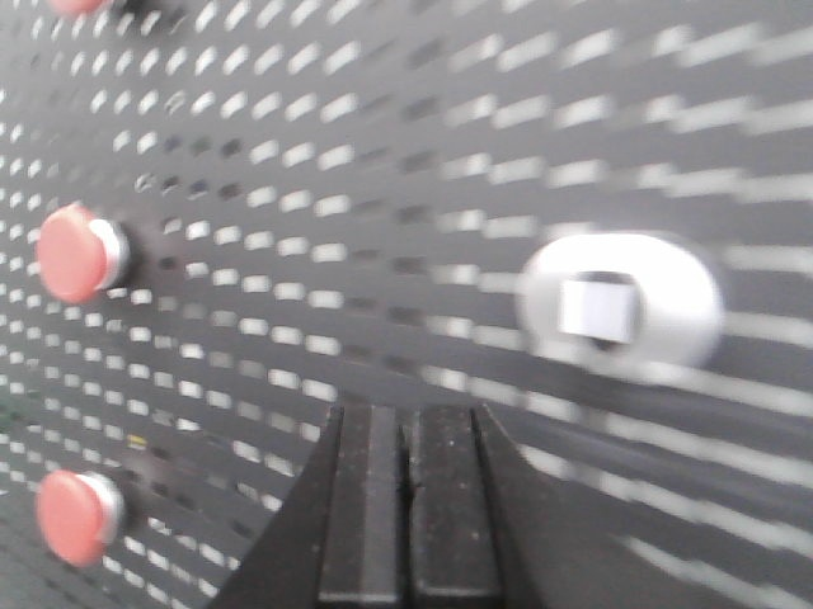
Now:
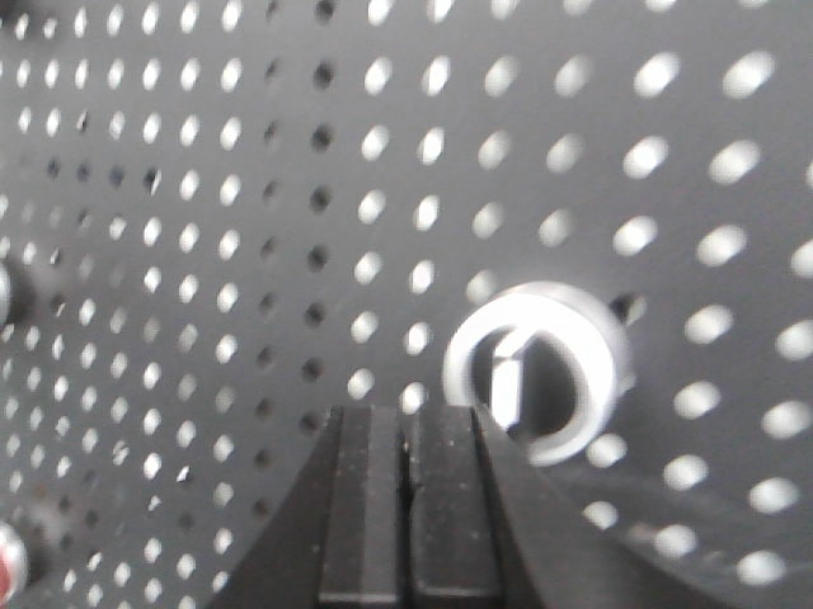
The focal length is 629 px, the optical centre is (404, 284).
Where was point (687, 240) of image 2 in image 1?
out of view
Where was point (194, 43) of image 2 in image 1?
[304, 34]
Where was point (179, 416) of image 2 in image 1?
[277, 366]
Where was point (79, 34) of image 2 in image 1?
[200, 29]
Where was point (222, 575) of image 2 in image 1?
hidden
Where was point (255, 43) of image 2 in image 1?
[362, 31]
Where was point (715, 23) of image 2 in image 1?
out of view
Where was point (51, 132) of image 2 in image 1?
[170, 113]
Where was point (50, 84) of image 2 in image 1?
[170, 72]
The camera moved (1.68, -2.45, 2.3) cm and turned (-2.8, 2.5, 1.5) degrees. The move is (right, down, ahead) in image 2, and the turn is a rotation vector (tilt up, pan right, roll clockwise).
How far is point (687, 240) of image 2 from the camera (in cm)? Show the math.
Same point in image 1: out of view, so can't triangulate
Depth ≈ 13.7 cm
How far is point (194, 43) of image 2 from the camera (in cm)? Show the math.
Same point in image 1: (304, 34)
Lens distortion: small
Corrected for the turn = (304, 34) rotated by (2.8, -2.5, -1.5) degrees = (266, -1)
Disparity in x = 266 - 194 = 72 px
Pixels from centre = 266 - 404 = -138 px
Depth = (focal length * move right - pixels from centre * move ahead) / disparity = (629 * 1.68 - (-138) * 2.3) / 72 = (1056.72 - (-317.4)) / 72 = 1374.12 / 72 = 19.1 cm
